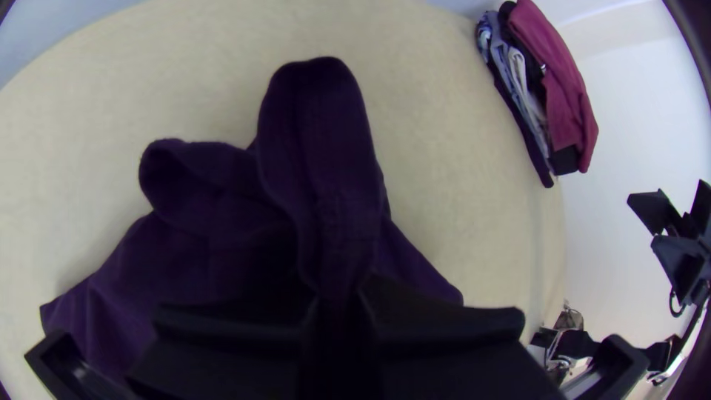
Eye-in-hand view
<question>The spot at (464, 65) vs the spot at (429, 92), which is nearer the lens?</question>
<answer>The spot at (429, 92)</answer>
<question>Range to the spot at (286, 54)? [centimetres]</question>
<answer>18.1cm</answer>
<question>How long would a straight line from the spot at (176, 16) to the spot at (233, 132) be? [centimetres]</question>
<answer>12.9cm</answer>
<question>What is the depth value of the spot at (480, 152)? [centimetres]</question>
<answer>28.3cm</answer>
